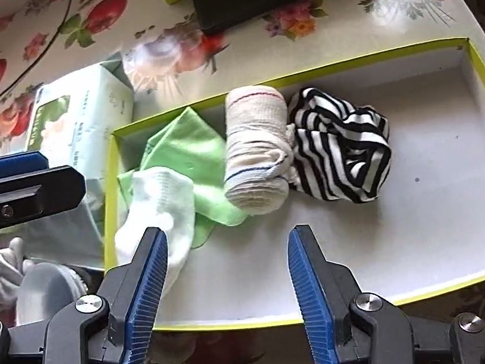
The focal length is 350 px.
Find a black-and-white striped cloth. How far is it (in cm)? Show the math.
Position in the image: (341, 144)
Opposite edges: (333, 200), (343, 100)
Span in pixels = √((343 - 333)² + (200 - 100)²) = 100 px
Physical span ≈ 6.3 cm
Distance from the camera = focal length × physical span / span in pixels = 350 × 6.3 / 100 = 22.1 cm
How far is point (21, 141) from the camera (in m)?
0.383
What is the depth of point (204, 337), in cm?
21.9
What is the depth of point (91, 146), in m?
0.252
